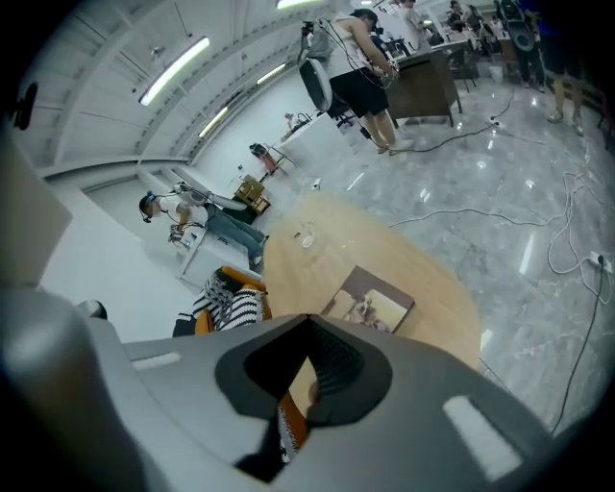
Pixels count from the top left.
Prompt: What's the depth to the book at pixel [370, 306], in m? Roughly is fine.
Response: I'd say 0.3 m.

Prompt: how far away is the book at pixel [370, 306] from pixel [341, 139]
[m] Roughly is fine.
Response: It comes to 2.9 m.

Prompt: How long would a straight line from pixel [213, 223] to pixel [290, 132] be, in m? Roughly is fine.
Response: About 3.5 m, straight-line.

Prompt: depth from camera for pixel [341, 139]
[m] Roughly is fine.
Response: Roughly 2.3 m.

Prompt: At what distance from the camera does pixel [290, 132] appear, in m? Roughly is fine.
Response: Around 3.4 m.

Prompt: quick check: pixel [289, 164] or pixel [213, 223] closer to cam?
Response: Pixel [213, 223] is nearer the lens.

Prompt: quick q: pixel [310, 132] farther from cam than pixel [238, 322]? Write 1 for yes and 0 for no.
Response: 1

